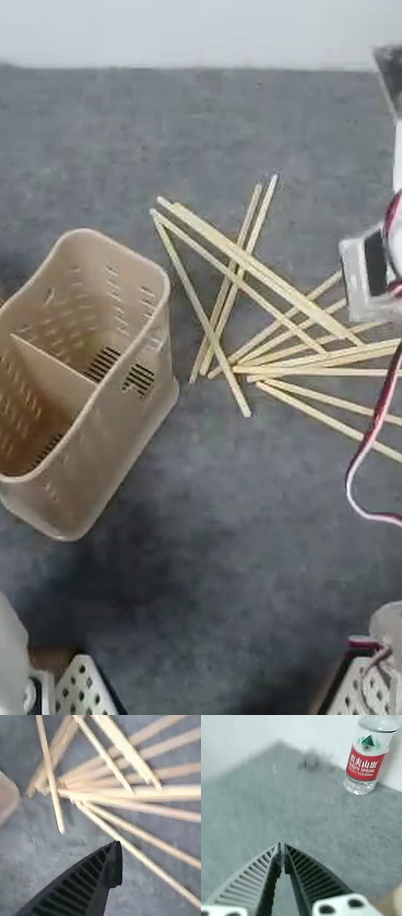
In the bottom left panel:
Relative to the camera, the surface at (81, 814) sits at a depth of 29 cm.
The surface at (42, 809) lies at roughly 30 cm from the camera.
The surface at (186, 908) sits 28 cm from the camera.
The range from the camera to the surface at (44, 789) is 29 cm.
